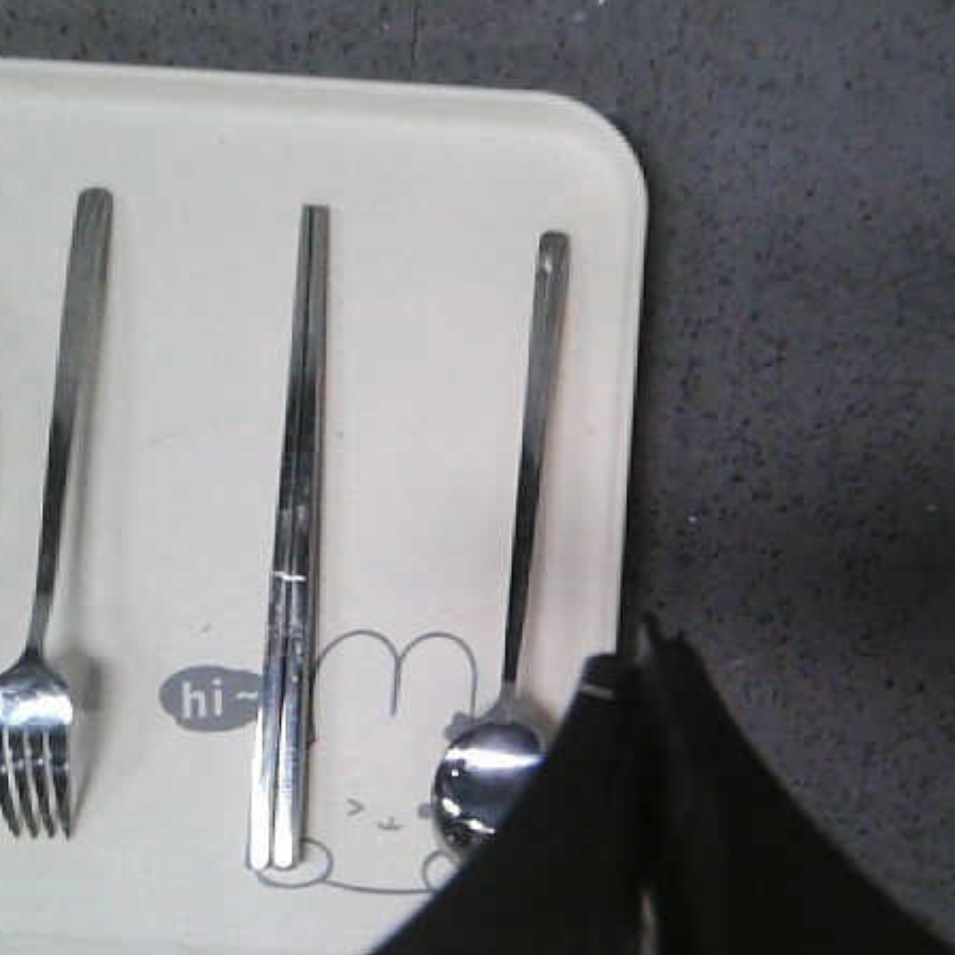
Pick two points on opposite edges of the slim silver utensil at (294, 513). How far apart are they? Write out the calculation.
Real size ≈ 18.9 cm
Edge pixels: (273, 865), (313, 208)
Apparent size = √((313 − 273)² + (865 − 208)²) = 658 px
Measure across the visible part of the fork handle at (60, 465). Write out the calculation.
Real size ≈ 13.7 cm
Edge pixels: (36, 653), (98, 188)
Apparent size = √((98 − 36)² + (653 − 188)²) = 469 px
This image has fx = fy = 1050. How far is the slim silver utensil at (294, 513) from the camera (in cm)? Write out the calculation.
Depth = focal length × real size ÷ apparent size = 1050 × 18.9 ÷ 658 = 30.2 cm
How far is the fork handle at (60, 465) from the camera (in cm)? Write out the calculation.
Depth = focal length × real size ÷ apparent size = 1050 × 13.7 ÷ 469 = 30.7 cm
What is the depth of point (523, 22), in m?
0.328
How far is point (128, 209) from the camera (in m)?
0.319
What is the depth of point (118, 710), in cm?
30.0
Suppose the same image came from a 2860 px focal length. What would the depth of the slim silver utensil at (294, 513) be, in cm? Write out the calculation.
Depth = focal length × real size ÷ apparent size = 2860 × 18.9 ÷ 658 = 82.1 cm
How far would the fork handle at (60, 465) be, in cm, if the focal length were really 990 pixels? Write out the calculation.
Depth = focal length × real size ÷ apparent size = 990 × 13.7 ÷ 469 = 28.9 cm
